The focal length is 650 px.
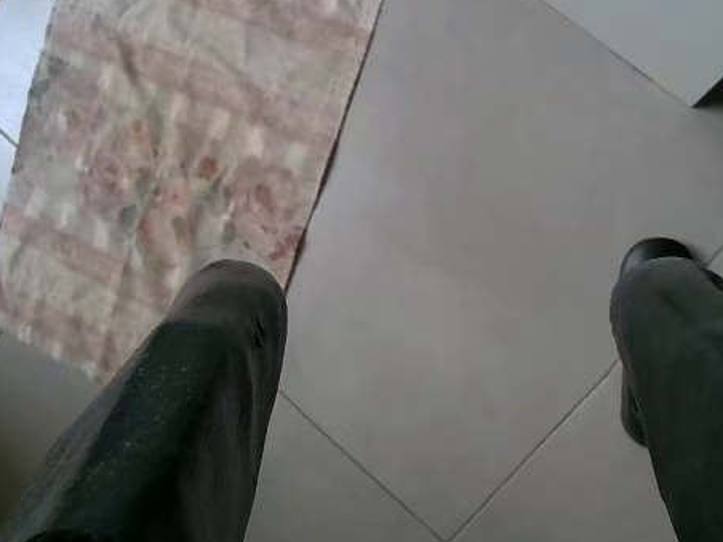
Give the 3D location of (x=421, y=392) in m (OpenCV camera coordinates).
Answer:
(0.065, 0.129, 0.688)

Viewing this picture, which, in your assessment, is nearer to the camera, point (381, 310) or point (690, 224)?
point (690, 224)

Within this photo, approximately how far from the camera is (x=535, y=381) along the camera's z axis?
647 mm

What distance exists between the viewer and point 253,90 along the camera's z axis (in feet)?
2.346

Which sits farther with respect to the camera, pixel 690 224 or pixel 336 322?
pixel 336 322

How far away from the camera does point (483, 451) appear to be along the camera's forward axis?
0.673 m

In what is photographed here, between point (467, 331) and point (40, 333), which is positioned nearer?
point (467, 331)

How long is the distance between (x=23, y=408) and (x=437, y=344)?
56.0cm

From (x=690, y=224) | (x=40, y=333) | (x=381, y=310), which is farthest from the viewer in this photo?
(x=40, y=333)

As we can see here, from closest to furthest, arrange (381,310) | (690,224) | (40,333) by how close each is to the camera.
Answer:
(690,224)
(381,310)
(40,333)

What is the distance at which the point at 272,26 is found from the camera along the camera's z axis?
2.304ft

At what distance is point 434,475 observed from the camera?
27.32 inches

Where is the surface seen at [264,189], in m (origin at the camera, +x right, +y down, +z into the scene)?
(-0.105, -0.090, 0.721)

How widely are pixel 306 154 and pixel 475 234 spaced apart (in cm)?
20.2

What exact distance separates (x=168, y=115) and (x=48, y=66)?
180 mm

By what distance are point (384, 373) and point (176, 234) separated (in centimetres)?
28.8

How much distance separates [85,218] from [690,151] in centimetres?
67.3

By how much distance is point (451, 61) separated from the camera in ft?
2.110

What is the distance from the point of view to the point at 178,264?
76.4cm

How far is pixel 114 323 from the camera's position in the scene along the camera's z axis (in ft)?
2.630

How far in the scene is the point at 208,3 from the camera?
72.6 cm

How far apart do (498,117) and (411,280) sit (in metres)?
0.187

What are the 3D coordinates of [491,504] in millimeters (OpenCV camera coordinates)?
(138, 247, 676)
